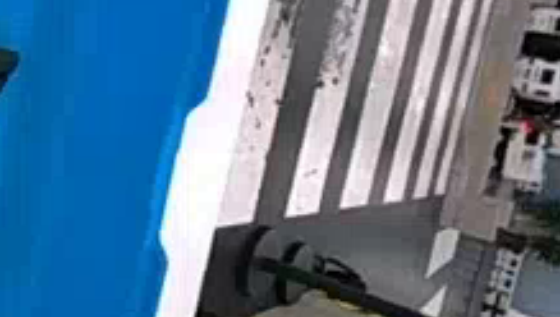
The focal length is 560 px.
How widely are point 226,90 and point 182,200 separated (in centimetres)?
9.3

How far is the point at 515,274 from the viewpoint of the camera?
12.258 m

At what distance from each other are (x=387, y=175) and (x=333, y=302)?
4.056 feet

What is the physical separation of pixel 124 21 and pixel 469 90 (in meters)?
6.317

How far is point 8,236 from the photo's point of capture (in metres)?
0.293

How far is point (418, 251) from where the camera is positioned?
19.264 ft

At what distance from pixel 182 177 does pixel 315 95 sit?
2202 millimetres

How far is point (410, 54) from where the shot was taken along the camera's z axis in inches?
150.04

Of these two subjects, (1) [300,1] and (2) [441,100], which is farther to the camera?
(2) [441,100]

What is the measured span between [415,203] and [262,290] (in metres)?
2.936

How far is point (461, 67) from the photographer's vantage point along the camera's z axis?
5554 millimetres

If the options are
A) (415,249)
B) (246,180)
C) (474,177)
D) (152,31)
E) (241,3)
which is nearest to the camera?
(152,31)

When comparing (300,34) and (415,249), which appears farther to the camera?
(415,249)

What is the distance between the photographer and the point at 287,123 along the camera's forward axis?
7.887 feet

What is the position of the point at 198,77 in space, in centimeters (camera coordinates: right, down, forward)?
(-4.2, -4.1, 27.8)

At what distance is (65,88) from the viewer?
288mm

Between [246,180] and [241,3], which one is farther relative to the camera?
[246,180]

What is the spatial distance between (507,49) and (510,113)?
95.00 inches

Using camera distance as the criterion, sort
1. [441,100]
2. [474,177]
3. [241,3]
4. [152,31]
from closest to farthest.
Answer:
1. [152,31]
2. [241,3]
3. [441,100]
4. [474,177]

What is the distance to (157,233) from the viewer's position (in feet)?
0.955

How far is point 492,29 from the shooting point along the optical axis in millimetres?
6480

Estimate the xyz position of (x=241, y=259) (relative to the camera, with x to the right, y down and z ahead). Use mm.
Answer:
(-167, 418, 2333)

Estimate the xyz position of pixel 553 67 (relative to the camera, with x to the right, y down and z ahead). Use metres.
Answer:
(3.872, -1.328, 8.617)
